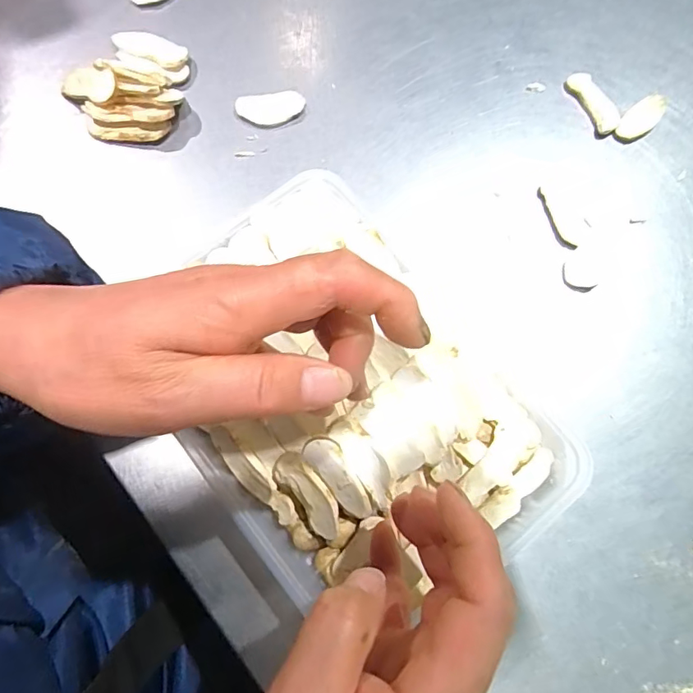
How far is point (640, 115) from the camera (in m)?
0.332
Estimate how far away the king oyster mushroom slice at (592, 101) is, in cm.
33.8
